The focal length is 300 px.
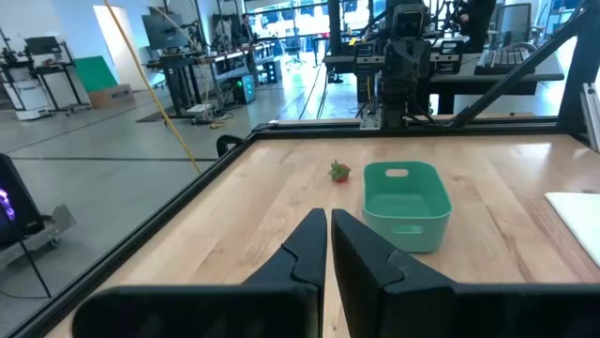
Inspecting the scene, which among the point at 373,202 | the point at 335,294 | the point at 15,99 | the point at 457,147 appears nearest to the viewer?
the point at 335,294

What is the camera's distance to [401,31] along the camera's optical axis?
0.54m

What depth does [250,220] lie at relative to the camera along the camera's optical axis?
1.565 feet

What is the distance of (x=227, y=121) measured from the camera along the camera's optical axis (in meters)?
3.92

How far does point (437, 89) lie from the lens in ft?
3.42

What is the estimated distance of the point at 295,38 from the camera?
4.77 metres

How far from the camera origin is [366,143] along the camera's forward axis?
72.3 centimetres

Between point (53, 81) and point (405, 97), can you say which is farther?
point (53, 81)

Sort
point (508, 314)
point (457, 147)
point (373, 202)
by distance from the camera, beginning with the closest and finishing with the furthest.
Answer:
1. point (508, 314)
2. point (373, 202)
3. point (457, 147)

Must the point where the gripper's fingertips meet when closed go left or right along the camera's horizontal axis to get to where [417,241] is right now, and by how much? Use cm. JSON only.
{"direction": "right", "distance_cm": 12.3}

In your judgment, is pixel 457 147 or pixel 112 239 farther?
pixel 112 239

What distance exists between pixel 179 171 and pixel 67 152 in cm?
196.9

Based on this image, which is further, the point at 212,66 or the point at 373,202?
the point at 212,66

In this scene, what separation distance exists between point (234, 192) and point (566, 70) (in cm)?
72.7

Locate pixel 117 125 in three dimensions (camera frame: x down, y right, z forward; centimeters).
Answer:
(-73.6, -292.4, 476.4)

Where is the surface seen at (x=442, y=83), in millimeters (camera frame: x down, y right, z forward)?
(-299, 470, 1017)

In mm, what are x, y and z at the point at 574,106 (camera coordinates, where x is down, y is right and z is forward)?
(-135, 561, 619)

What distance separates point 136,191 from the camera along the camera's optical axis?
2.53 metres

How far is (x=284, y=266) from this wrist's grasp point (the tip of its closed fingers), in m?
0.05

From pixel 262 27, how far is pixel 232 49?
622 mm

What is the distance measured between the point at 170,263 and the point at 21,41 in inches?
258.54

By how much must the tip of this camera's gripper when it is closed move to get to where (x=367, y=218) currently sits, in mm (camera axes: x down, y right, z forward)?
(35, 65, 245)

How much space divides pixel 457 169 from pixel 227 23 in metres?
4.80

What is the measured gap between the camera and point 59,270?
1.69 metres

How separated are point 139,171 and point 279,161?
8.910 feet

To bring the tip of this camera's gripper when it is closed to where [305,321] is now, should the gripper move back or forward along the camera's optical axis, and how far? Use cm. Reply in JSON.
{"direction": "back", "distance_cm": 7.2}

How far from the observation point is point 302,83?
17.474 ft
